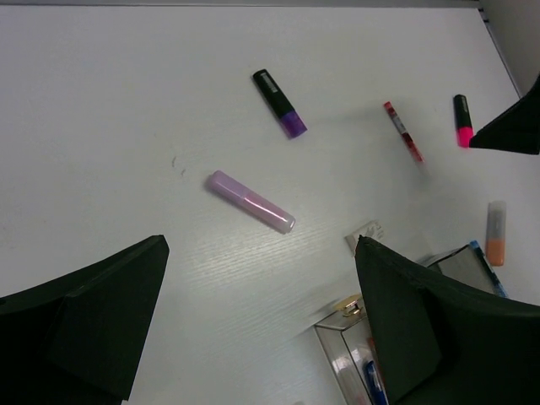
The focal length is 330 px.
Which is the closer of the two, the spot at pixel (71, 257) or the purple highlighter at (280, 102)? the spot at pixel (71, 257)
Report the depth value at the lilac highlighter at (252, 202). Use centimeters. 40.6 centimeters
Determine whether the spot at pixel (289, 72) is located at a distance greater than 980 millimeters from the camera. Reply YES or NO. NO
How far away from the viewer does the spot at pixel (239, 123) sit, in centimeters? 43.8 centimeters
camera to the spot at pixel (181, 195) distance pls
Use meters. 0.386 meters
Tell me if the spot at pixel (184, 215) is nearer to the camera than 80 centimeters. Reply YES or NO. YES
